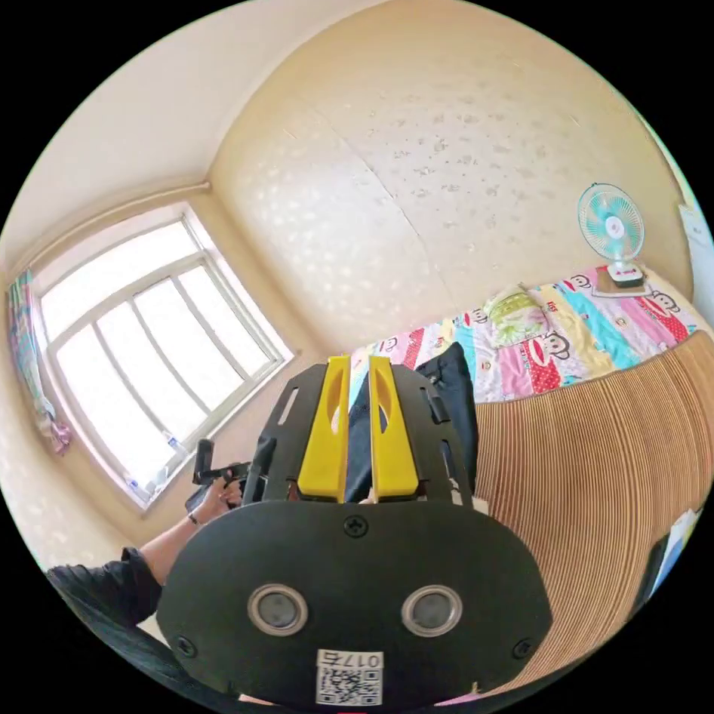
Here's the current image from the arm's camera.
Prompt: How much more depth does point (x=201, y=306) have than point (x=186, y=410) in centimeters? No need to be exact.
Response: 30 cm

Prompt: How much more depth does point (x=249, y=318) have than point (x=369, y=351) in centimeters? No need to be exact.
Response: 27 cm

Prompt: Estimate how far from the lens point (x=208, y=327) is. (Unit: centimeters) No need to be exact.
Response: 166 cm

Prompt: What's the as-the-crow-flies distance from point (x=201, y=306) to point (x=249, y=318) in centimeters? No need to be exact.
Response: 50 cm

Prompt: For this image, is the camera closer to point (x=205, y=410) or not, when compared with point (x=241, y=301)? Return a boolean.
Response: true

